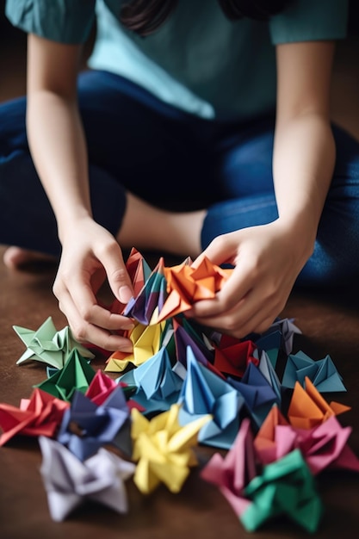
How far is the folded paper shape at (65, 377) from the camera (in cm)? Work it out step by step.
Edge pixels: (50, 394), (86, 359)
Physical size ≈ 6.2 cm
Size in pixels = sqrt((86 - 50)^2 + (394 - 359)^2) = 50 px
Focal length ≈ 630 px
Depth = focal length * physical size / size in pixels = 630 * 6.2 / 50 = 78.1 cm
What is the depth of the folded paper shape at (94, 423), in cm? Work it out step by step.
Edge pixels: (81, 392), (81, 461)
Physical size ≈ 7.3 cm
Size in pixels = 461 - 392 = 69 px
Depth = focal length * physical size / size in pixels = 630 * 7.3 / 69 = 66.7 cm
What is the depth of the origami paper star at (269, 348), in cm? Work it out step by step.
Edge pixels: (274, 330), (274, 369)
Physical size ≈ 5.3 cm
Size in pixels = 369 - 330 = 39 px
Depth = focal length * physical size / size in pixels = 630 * 5.3 / 39 = 85.6 cm
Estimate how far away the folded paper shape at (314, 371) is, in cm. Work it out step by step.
Edge pixels: (281, 381), (346, 390)
Physical size ≈ 8.4 cm
Size in pixels = sqrt((346 - 281)^2 + (390 - 381)^2) = 66 px
Depth = focal length * physical size / size in pixels = 630 * 8.4 / 66 = 80.2 cm
